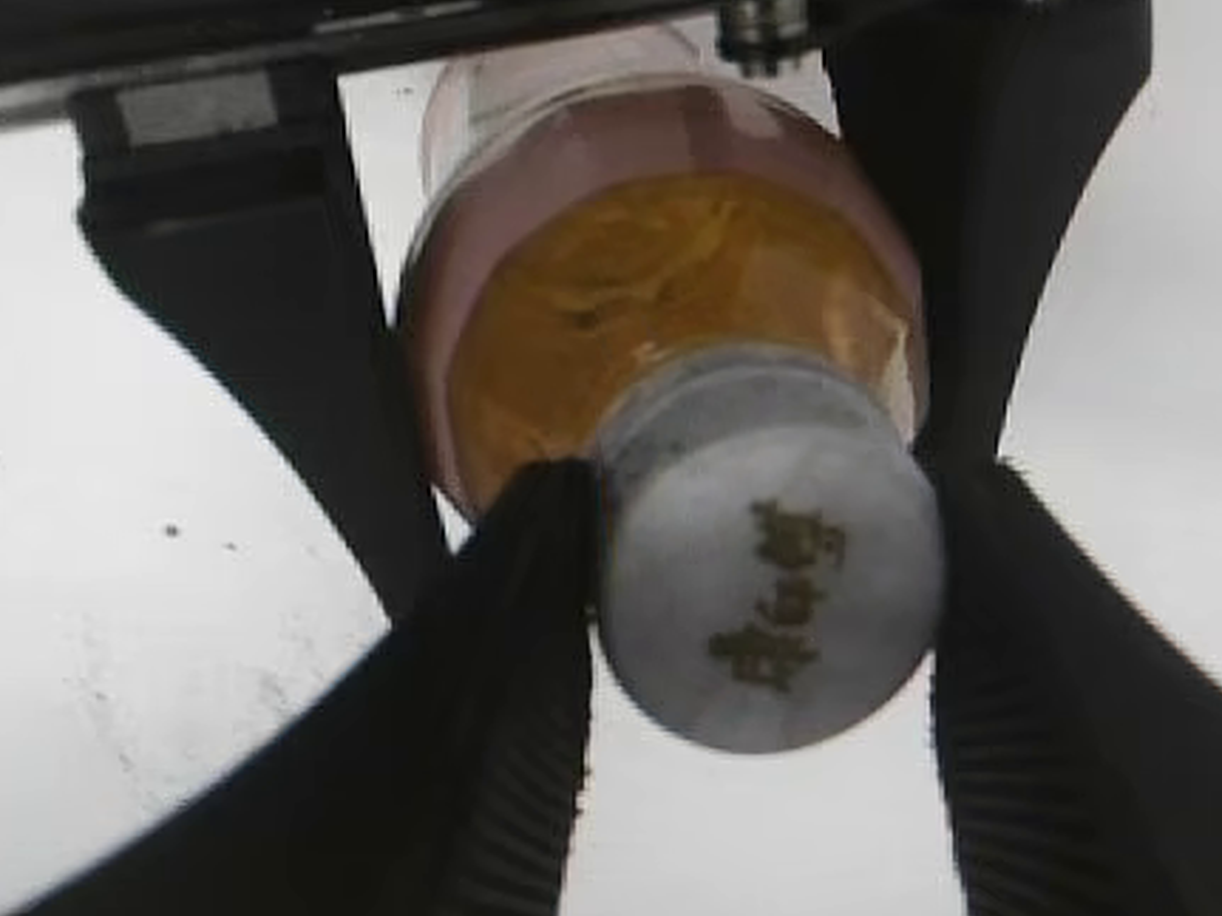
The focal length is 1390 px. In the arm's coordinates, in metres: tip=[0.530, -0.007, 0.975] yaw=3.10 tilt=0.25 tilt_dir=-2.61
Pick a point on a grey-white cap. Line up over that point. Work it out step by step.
Grey-white cap: at (769, 582)
Going straight down, the gripper lands at: (769, 576)
Gap right in the picture ≈ -0.003 m
Gap up in the picture ≈ 0.008 m
Picture right, in the arm's axes = (cos(yaw), sin(yaw)) = (cos(3.10), sin(3.10)) = (-0.999, 0.042)
Picture up, in the arm's axes = (-sin(yaw), cos(yaw)) = (-0.042, -0.999)
Move = gap right * picture right + gap up * picture up = -0.003 * (-0.999, 0.042) + 0.008 * (-0.042, -0.999) = (0.003, -0.008) m
Target = tip + move = (0.530, -0.007) + (0.003, -0.008) = (0.533, -0.015) m
Length of the move = sqrt(0.003^2 + (-0.008)^2) = 0.009 m
Lined up before the move (within 0.02 m)? 0.009 < 0.02, so yes
